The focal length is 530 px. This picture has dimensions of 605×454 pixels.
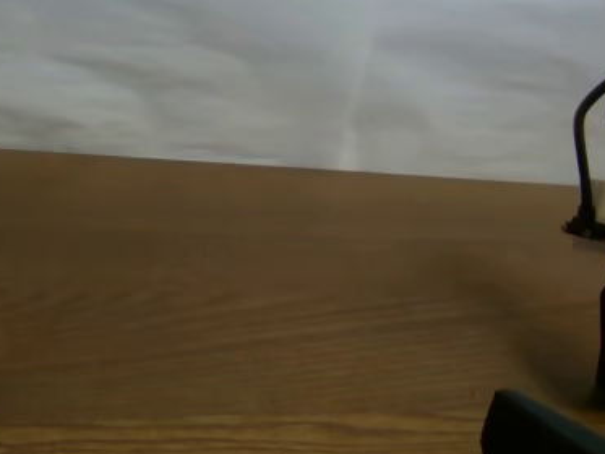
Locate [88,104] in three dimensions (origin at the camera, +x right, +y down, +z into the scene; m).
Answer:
(-0.242, -0.139, 0.565)

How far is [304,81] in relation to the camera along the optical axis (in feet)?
2.033

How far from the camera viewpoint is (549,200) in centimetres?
72.1

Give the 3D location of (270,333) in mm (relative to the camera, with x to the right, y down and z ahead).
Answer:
(-25, 77, 381)

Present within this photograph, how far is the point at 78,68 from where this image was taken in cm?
54.3

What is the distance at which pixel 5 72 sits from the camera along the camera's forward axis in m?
0.524

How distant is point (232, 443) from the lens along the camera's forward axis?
0.958ft

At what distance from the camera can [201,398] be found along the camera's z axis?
1.036ft

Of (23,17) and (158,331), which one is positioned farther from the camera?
(23,17)

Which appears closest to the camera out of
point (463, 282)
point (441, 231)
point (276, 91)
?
point (463, 282)

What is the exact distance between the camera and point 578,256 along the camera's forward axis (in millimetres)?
589

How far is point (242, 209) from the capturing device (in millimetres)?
535

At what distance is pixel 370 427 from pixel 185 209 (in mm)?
280

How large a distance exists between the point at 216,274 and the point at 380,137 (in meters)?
0.339

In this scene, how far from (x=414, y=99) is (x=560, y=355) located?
0.354 metres

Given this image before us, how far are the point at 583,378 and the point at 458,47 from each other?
40.0cm

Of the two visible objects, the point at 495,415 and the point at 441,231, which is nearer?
the point at 495,415

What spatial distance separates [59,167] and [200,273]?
0.236m

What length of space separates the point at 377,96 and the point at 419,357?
14.24 inches

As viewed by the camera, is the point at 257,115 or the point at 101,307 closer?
the point at 101,307

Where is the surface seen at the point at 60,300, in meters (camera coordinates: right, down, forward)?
(-0.176, 0.054, 0.361)

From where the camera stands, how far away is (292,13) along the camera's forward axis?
578 mm

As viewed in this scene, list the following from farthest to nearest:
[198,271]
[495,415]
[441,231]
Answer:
[441,231] → [198,271] → [495,415]
